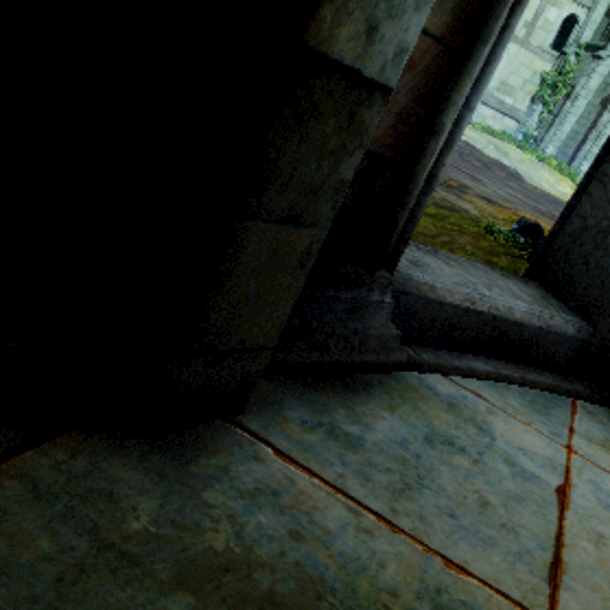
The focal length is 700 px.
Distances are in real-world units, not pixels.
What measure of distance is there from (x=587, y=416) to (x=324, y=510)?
1.84 meters

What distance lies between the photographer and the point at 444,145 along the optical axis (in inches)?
97.4

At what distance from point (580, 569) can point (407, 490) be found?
1.74 feet

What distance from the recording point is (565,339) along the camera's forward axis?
333cm

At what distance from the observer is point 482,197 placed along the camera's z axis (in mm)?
8493

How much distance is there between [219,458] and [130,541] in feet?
1.20

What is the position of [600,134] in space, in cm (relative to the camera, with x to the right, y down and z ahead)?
(1065, -613, 2376)

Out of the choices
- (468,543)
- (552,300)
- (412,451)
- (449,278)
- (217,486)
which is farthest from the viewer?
(552,300)

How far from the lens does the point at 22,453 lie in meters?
1.47

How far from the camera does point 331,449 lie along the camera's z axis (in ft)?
6.34

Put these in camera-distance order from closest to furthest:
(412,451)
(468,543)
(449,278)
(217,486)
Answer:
(217,486) → (468,543) → (412,451) → (449,278)

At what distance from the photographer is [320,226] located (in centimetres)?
169

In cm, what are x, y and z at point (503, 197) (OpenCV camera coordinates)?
(292, -156, 981)

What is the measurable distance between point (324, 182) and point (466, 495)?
1009 millimetres

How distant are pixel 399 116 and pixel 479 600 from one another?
1.47m

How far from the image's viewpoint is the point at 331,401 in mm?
2188

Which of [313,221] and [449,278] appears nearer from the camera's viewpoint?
[313,221]

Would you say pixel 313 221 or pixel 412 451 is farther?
pixel 412 451

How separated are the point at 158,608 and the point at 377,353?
131 cm

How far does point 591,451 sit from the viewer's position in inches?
106

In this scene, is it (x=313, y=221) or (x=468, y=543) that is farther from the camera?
(x=468, y=543)

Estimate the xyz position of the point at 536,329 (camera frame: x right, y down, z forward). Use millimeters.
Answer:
(1111, 112, 3214)

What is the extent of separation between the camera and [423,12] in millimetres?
1519
